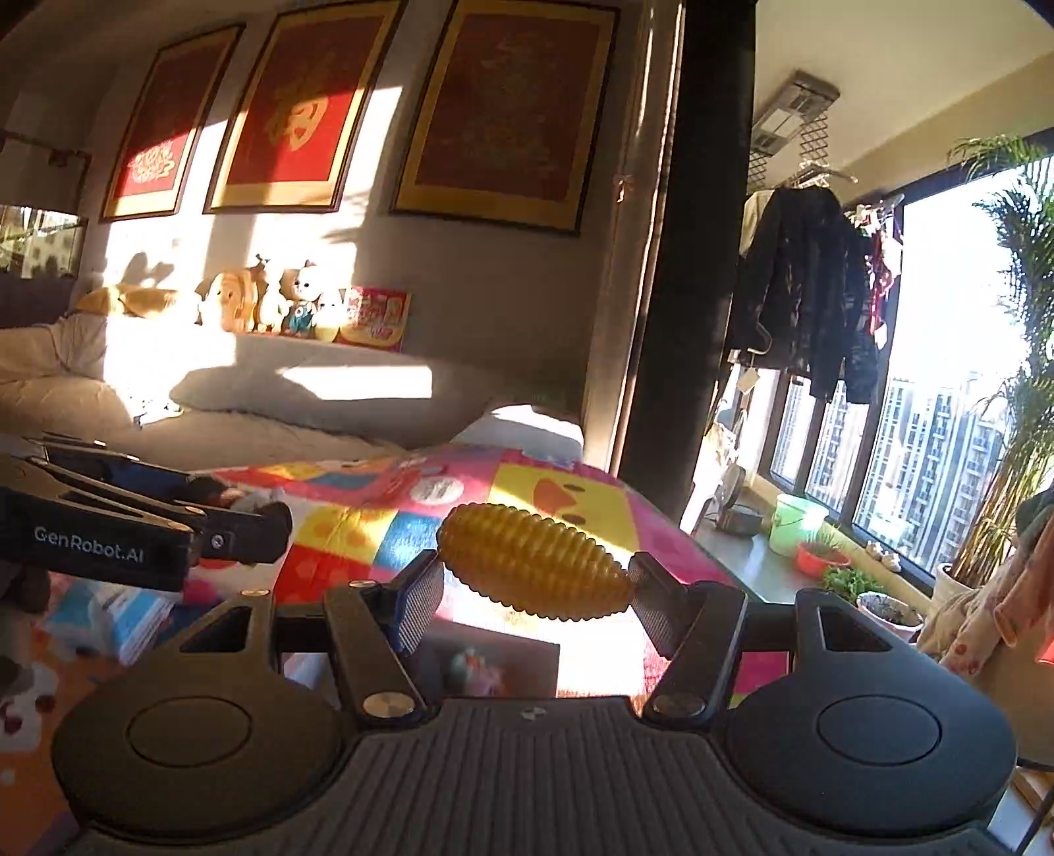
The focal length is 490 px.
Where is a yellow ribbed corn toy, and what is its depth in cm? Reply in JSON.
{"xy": [521, 560], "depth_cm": 11.4}
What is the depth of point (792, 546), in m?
2.420
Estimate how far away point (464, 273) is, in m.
1.614
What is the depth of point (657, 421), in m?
1.302
